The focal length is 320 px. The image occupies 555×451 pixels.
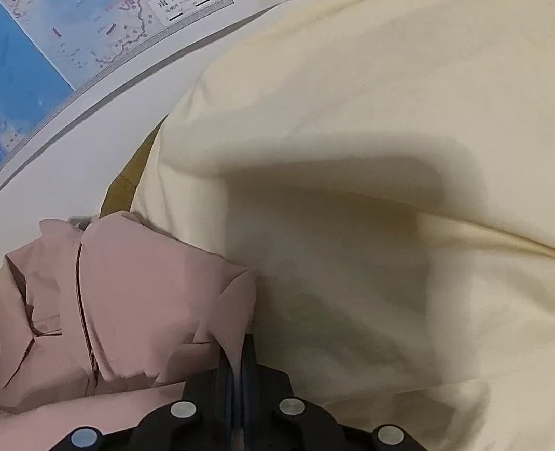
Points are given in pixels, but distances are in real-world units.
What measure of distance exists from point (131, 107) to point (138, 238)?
5.41 inches

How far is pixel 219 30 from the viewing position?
20.1 cm

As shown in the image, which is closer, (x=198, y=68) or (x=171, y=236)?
(x=171, y=236)

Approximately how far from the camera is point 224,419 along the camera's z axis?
0.07 meters

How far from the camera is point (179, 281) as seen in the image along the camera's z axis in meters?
0.15

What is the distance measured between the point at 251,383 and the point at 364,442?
38mm

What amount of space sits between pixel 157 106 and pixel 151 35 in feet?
0.20

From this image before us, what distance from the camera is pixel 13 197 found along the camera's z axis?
0.943ft

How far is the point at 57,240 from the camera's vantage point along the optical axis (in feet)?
0.79

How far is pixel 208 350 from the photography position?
0.360 ft

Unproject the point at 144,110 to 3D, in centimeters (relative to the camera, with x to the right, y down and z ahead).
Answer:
(-10.7, -10.0, 24.2)

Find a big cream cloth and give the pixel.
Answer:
(414, 187)

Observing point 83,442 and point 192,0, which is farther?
point 192,0

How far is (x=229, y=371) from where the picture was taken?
0.09m

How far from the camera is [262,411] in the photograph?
0.07 metres

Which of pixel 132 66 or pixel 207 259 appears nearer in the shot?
pixel 207 259

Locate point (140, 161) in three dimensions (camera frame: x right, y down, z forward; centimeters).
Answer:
(-11.0, -5.5, 24.5)

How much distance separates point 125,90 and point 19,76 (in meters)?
0.10
